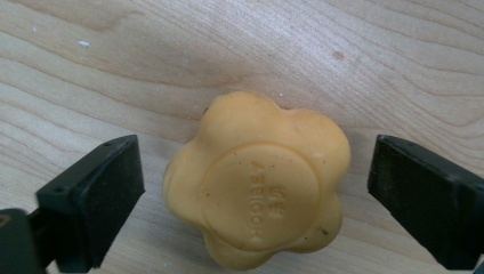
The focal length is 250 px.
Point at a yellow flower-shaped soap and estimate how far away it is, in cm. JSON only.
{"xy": [255, 175], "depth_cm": 7.5}
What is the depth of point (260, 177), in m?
0.07
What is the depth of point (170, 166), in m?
0.08
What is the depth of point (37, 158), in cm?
10.9
